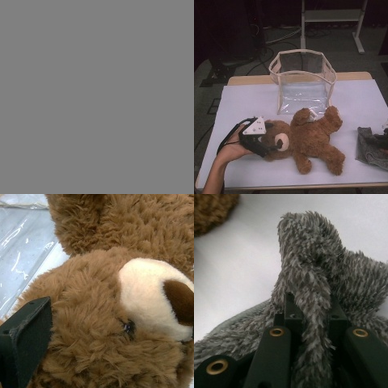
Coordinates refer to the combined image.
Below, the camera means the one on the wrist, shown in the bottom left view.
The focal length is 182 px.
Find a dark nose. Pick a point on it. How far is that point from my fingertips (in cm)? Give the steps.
Where the fingertips would meet: at (122, 306), depth ~ 11.4 cm
Dark nose: at (181, 299), depth ~ 8.7 cm
Forward = object depth - fingertip depth = 8.7 - 11.4 = -2.7 cm
Right of the fingertips ~ 2.6 cm
Down from the fingertips ~ -0.5 cm
Total distance = sqrt(forward**2 + right**2 + down**2) = sqrt((-2.7)**2 + 2.6**2 + (-0.5)**2) = 3.8 cm
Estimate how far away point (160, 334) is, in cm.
8.6
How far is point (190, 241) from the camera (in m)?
0.15
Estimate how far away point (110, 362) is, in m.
0.08
